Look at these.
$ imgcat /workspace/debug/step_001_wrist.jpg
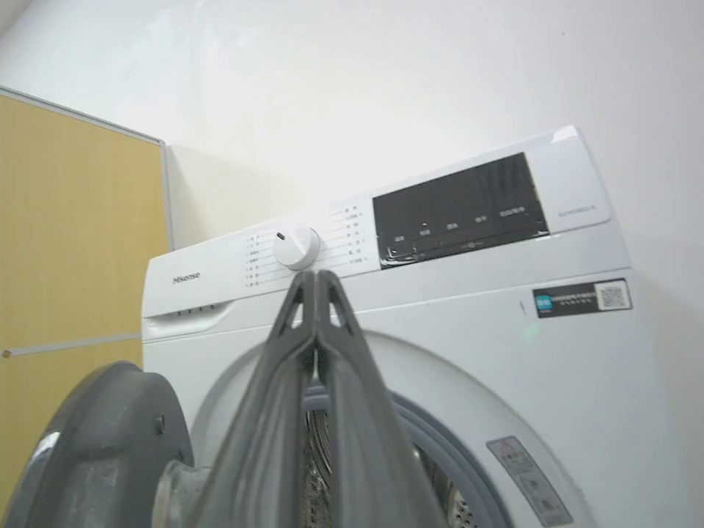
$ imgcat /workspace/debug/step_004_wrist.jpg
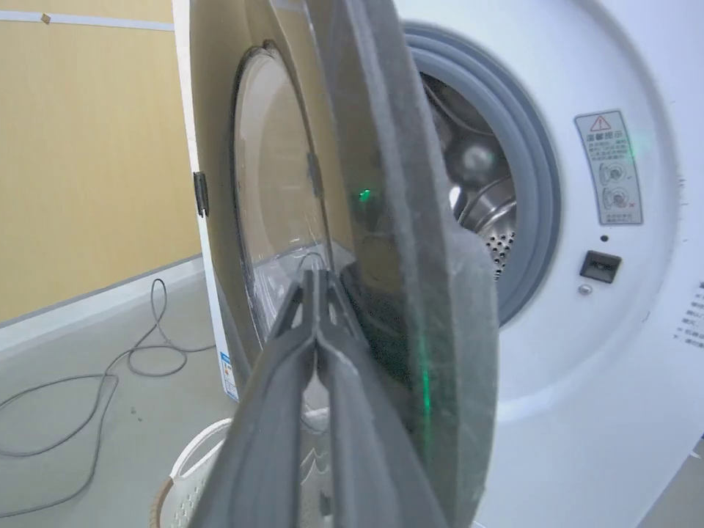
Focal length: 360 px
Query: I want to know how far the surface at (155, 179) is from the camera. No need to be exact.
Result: 102 centimeters.
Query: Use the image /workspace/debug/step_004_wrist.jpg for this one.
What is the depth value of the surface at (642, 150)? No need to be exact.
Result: 25 centimeters.
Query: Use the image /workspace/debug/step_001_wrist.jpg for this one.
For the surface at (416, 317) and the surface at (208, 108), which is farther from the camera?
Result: The surface at (208, 108).
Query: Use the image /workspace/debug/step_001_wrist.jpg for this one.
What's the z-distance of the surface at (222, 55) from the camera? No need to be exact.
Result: 115 centimeters.
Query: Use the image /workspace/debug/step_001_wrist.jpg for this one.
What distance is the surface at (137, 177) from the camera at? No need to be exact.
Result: 113 centimeters.
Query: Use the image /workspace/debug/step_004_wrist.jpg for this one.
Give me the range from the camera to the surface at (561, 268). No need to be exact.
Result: 31 centimeters.
